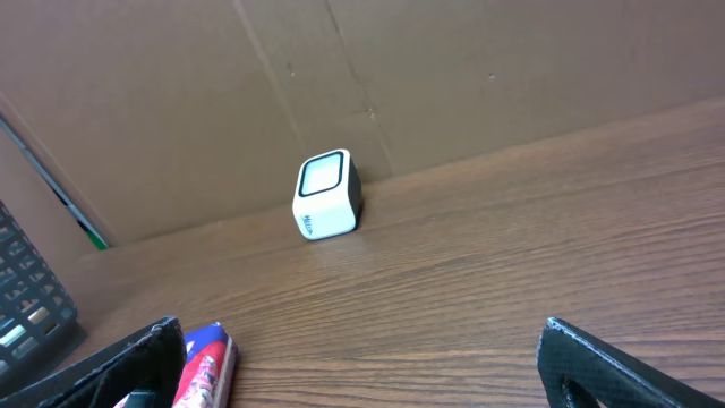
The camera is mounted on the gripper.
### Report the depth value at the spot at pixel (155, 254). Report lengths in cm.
About 78cm

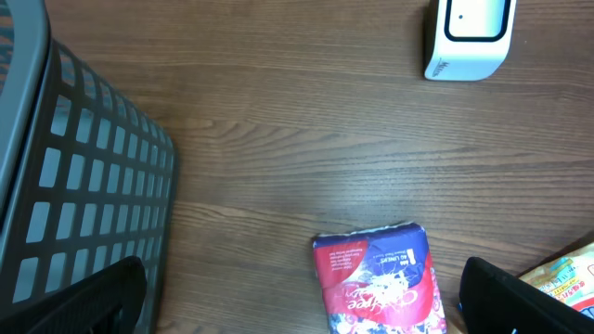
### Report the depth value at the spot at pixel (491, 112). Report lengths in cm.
About 42cm

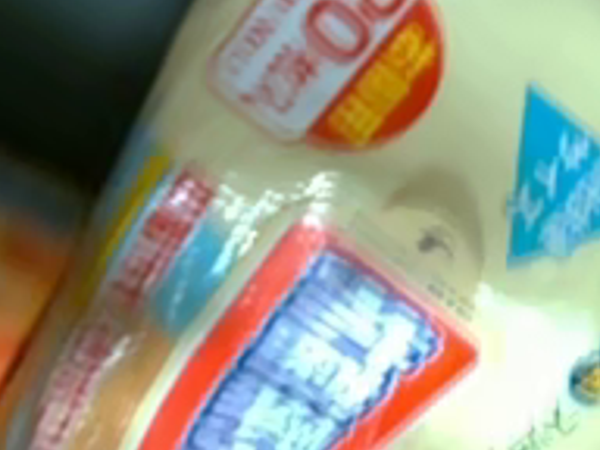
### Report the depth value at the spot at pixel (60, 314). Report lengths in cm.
About 20cm

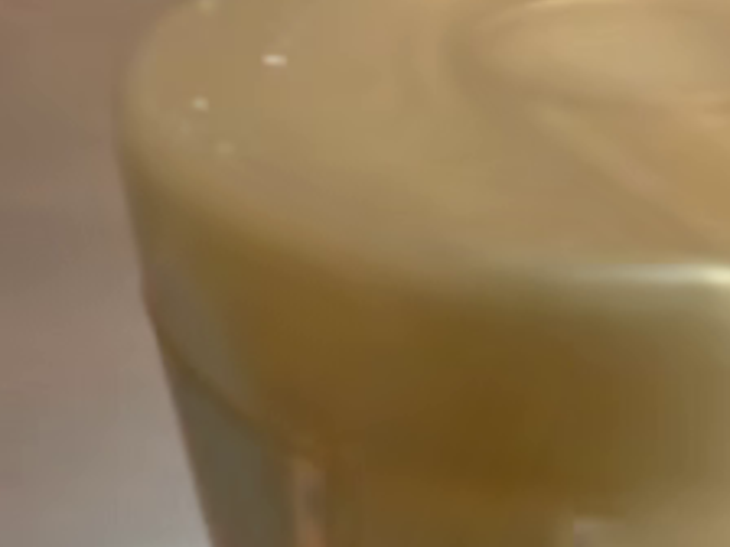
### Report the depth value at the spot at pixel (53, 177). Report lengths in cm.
About 57cm

